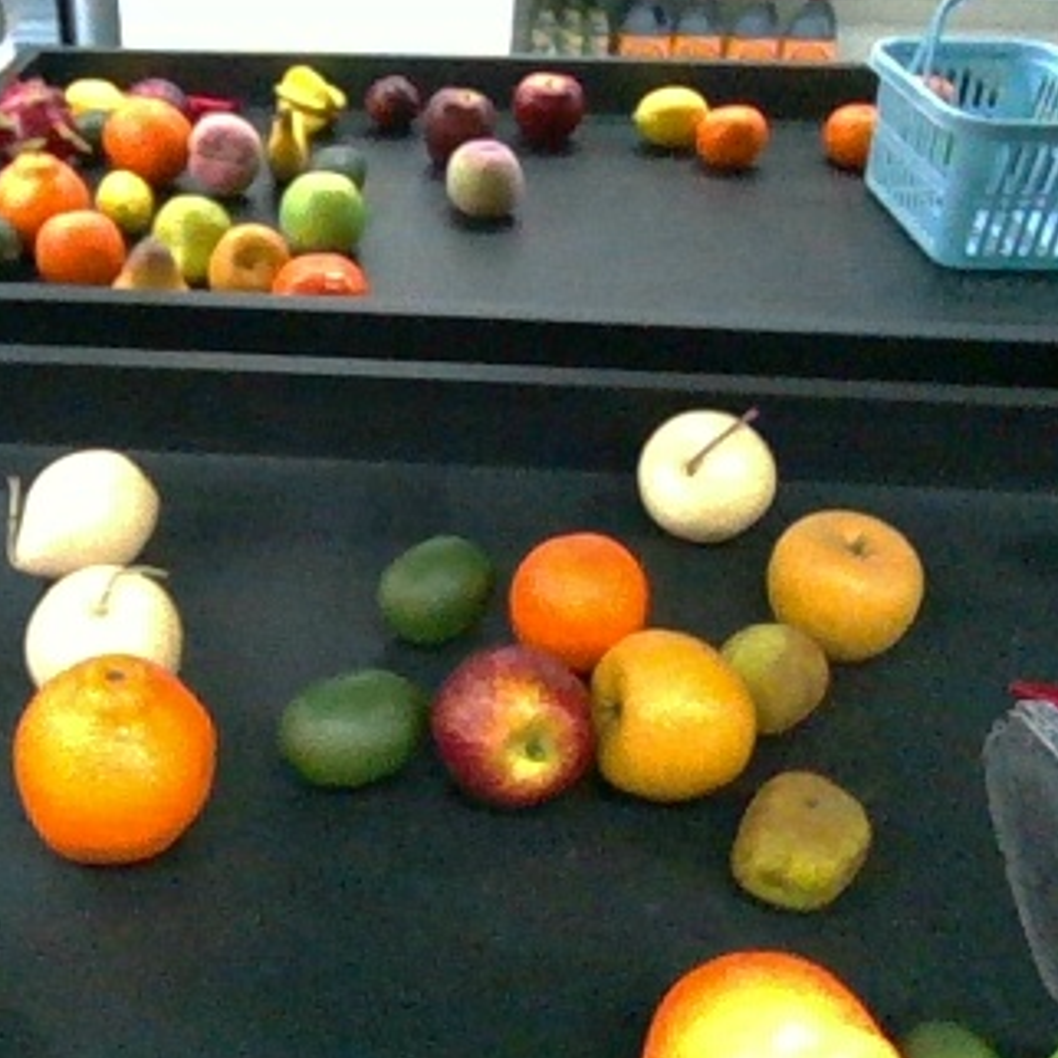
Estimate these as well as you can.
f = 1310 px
1. Exceeds 30 mm in width: the red apple seen at (514, 724)?
[a] No [b] Yes
b
2. distance from camera to the red apple seen at (514, 724)?
[a] 665 mm [b] 315 mm
a
